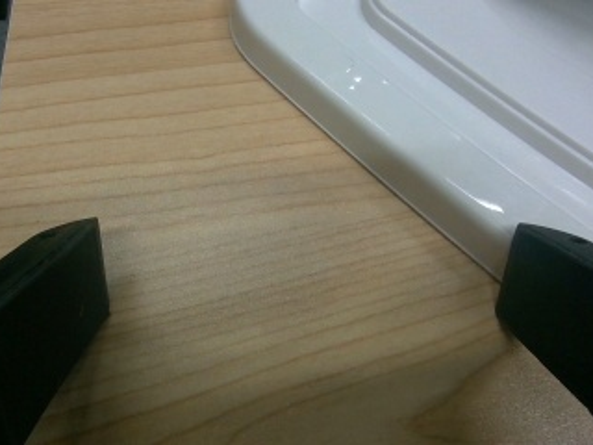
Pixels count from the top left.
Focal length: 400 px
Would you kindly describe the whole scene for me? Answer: The camera looks down at a light wood-grain surface, with a dark gripper finger at each side of the view. A glossy white object with a rounded corner and a raised rim extends across the upper right, partly out of frame. The wood between the fingers is otherwise bare.
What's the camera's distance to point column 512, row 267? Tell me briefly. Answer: The depth of point column 512, row 267 is 8.5 cm.
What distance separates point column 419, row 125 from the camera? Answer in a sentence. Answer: The picture puts point column 419, row 125 at a depth of 11.9 cm.
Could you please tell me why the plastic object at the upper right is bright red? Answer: The plastic object at the upper right is actually white, not red.
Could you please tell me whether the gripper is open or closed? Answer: It is open.
